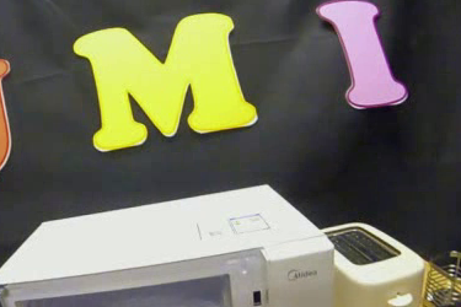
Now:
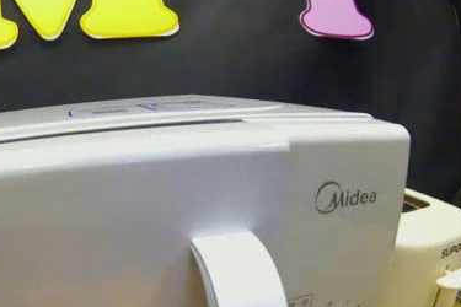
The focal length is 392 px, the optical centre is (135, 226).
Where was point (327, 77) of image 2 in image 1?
[376, 133]
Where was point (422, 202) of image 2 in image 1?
[396, 251]
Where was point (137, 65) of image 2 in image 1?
[231, 147]
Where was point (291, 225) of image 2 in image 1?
[277, 286]
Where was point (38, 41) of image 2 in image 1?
[162, 137]
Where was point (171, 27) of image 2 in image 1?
[252, 118]
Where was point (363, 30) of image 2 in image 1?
[398, 95]
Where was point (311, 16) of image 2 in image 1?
[354, 93]
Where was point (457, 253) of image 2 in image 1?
[405, 285]
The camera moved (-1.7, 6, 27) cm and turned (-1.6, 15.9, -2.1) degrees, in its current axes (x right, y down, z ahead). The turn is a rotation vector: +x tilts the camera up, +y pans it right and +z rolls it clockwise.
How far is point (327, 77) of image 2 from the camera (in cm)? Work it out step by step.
In image 1: (376, 133)
Lens distortion: too large to triangulate
Depth by eye: about 56.0 cm
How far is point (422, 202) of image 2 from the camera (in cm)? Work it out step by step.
In image 1: (396, 251)
Lens distortion: too large to triangulate
Depth by eye: about 25.2 cm
